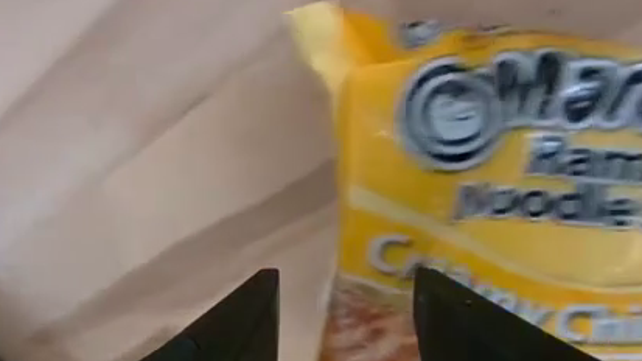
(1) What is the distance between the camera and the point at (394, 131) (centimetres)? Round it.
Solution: 10
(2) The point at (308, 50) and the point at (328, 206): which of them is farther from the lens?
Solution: point at (328, 206)
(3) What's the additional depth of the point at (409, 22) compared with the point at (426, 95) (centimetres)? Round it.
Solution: 2
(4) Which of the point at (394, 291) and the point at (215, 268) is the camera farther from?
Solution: point at (215, 268)
